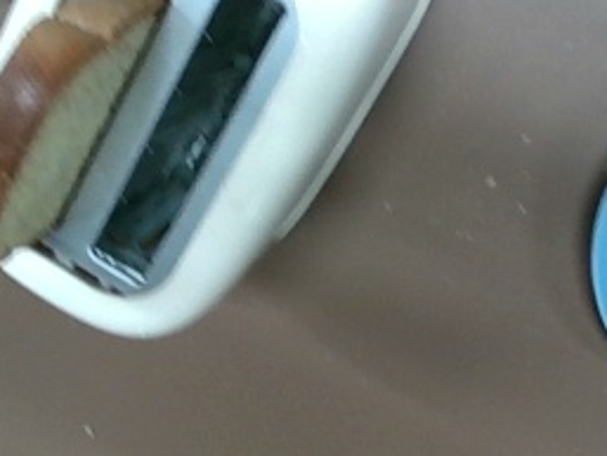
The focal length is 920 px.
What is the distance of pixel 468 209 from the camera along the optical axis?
19.86 inches

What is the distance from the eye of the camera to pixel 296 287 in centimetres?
54.1

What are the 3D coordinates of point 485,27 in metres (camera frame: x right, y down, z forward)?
(0.096, -0.105, 0.474)

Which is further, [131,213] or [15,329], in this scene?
[15,329]

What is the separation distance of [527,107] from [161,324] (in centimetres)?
22.8

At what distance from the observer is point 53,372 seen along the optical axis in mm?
594

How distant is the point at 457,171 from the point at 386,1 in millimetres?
182

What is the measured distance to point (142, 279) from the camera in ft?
1.25

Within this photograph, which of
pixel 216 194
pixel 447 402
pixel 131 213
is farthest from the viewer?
pixel 447 402

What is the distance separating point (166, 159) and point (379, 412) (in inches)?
9.36

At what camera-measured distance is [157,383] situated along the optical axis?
1.904 feet

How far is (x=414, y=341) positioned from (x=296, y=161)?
21.2 cm

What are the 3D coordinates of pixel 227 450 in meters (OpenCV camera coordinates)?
(-0.047, 0.139, 0.583)

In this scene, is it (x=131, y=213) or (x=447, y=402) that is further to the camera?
(x=447, y=402)

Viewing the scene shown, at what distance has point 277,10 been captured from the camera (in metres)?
0.35

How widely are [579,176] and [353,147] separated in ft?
0.41

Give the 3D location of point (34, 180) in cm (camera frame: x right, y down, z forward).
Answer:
(-9.2, -1.6, 31.6)

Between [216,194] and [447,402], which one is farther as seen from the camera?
[447,402]

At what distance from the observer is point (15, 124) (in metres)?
0.28

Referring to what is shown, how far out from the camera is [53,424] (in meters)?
0.61

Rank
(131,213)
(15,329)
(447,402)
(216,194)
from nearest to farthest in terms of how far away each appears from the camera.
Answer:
(216,194) → (131,213) → (447,402) → (15,329)

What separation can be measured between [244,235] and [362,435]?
0.24 metres

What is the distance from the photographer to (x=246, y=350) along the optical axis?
1.837 ft
